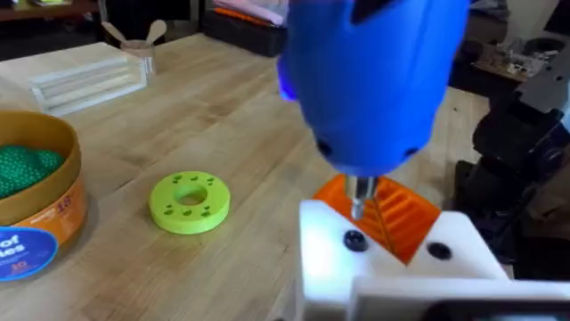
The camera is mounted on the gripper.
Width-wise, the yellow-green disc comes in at nine centimetres.
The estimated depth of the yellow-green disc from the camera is thirty-eight centimetres.
